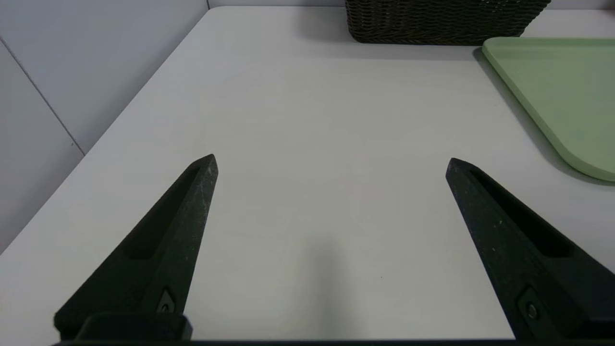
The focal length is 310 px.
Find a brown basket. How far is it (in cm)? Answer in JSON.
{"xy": [411, 22], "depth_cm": 41.3}
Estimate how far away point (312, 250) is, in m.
0.21
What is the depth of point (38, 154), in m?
0.25
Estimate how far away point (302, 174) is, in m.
0.26
